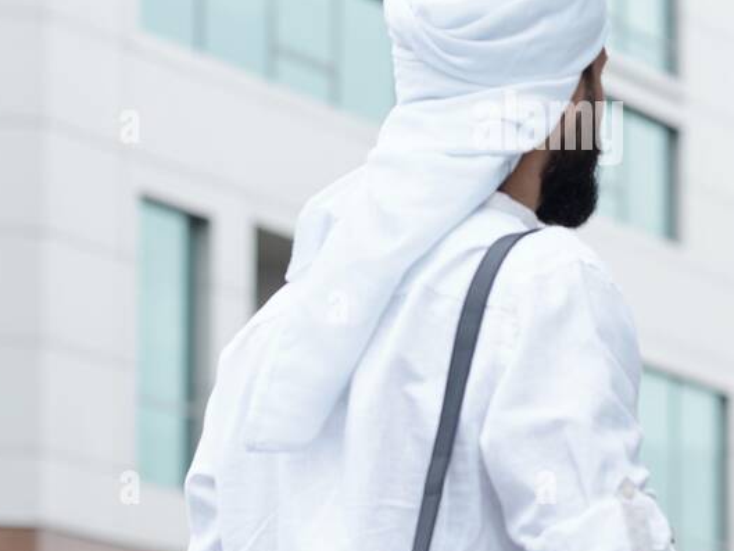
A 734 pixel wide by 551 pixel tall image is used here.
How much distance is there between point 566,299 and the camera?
3.37m

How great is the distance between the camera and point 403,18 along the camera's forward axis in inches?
145

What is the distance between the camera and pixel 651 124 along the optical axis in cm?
3644

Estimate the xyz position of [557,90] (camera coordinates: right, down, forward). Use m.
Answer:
(0.24, -0.23, 3.64)

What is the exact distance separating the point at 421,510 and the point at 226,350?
20.7 inches

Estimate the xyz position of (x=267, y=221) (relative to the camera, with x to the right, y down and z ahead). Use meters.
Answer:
(-1.03, -0.56, 30.49)

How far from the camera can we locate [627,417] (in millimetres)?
3375

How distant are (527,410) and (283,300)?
497 millimetres

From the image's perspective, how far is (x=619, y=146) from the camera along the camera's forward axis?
116 ft

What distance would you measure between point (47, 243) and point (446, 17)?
25.1 m

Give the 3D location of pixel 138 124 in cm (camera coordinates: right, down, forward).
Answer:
(-228, -151, 2938)

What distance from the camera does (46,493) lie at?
92.3 ft

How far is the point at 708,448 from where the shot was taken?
36570 millimetres

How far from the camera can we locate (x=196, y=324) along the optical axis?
29.8 meters

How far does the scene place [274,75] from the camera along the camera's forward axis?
30.7m

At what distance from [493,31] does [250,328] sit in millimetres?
507

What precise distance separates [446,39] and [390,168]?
0.58 feet
